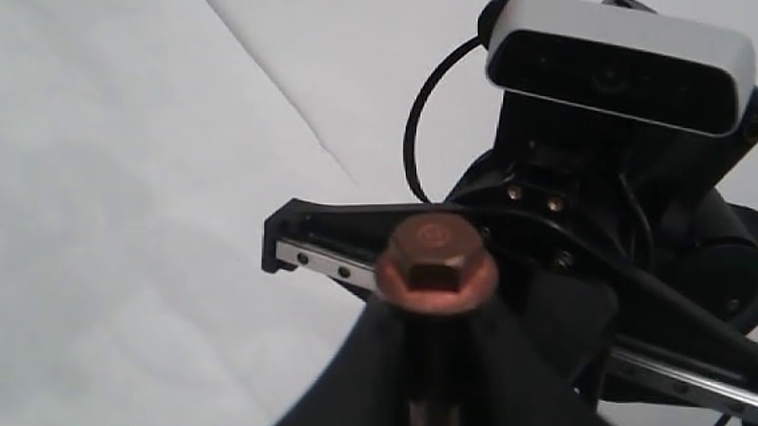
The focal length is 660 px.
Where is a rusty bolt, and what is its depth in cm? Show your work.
Location: (438, 269)
Endpoints: (378, 263), (494, 263)
Apparent size = 494 - 378 = 116 px
Real size: about 1.8 cm
Distance = focal length * real size / apparent size = 660 * 1.8 / 116 = 10.2 cm
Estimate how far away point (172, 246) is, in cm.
53.8
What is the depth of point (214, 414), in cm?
46.9
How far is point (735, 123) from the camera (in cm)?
17.7
